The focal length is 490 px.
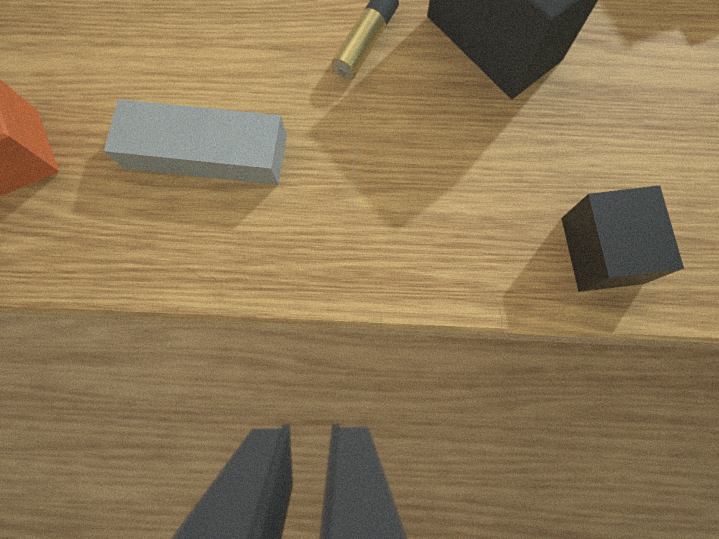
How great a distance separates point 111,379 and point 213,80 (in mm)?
733

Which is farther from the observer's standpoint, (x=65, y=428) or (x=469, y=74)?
(x=65, y=428)

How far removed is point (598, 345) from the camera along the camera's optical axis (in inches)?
32.96

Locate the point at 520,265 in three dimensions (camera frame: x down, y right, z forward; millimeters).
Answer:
(-2, 77, 235)

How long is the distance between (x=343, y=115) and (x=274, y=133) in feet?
0.14

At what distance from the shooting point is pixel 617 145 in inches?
9.78

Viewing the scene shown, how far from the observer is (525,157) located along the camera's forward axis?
248 millimetres

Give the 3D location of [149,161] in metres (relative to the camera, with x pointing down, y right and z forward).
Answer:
(-0.052, -0.102, 0.237)

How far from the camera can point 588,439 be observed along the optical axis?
2.629 ft

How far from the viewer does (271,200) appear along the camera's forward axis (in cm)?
24.5

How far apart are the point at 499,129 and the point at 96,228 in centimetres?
20.9

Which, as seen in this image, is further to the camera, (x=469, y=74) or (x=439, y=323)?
(x=469, y=74)

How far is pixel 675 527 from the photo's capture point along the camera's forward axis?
30.24 inches

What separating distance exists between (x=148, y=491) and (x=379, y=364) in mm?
427

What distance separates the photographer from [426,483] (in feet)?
2.59

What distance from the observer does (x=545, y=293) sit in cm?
23.1

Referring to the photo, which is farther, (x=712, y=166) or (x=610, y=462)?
(x=610, y=462)
